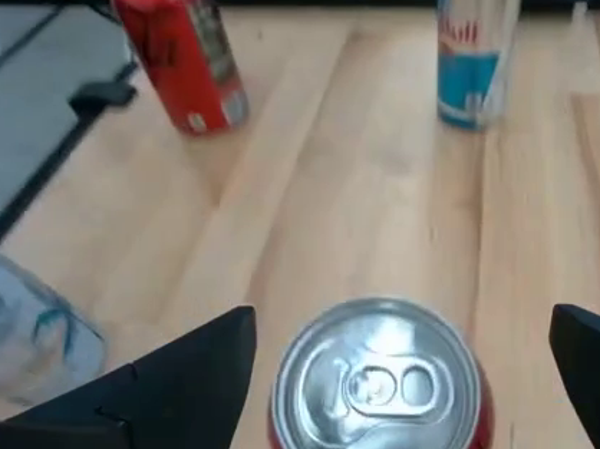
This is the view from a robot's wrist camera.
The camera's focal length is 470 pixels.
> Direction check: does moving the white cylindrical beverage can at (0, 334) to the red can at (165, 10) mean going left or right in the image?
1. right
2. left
1
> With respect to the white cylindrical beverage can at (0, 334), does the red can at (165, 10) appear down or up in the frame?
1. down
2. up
2
